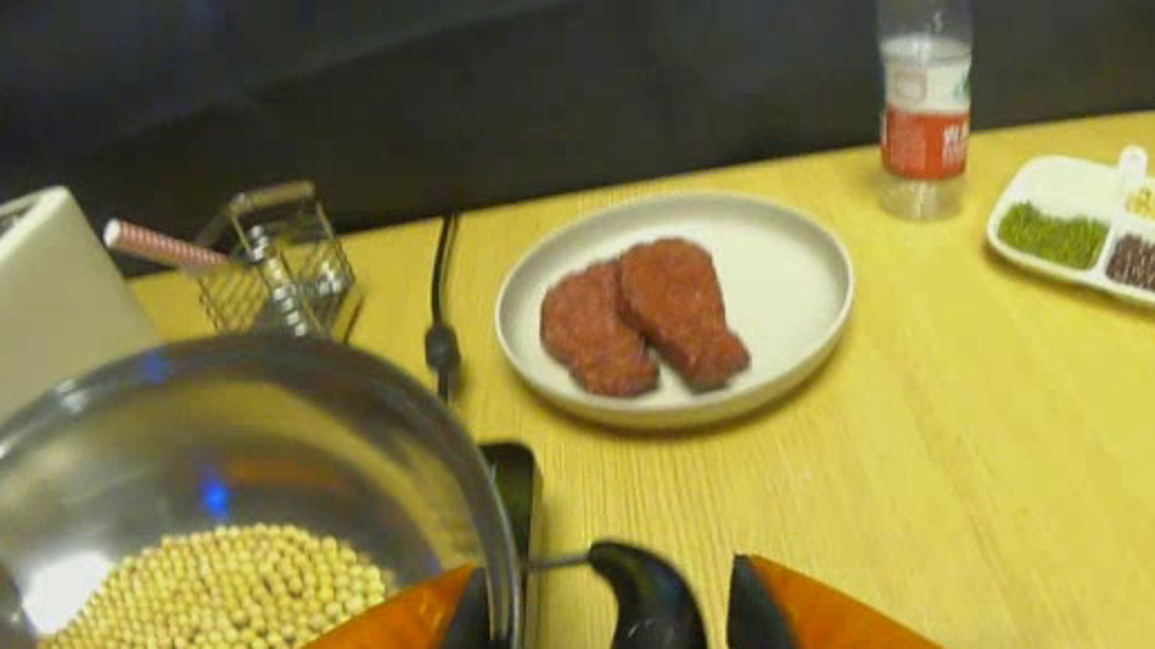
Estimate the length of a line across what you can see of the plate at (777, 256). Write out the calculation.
True span ~ 19.6 cm
Opposite edges: (498, 311), (849, 311)
Apparent span = 849 - 498 = 351 px
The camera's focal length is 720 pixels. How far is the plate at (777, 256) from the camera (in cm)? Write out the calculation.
Depth = focal length * true span / apparent span = 720 * 19.6 / 351 = 40.2 cm
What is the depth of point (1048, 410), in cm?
29.1
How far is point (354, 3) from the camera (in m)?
0.475
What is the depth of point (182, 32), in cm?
47.8
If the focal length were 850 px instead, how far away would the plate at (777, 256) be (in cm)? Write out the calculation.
Depth = focal length * true span / apparent span = 850 * 19.6 / 351 = 47.5 cm
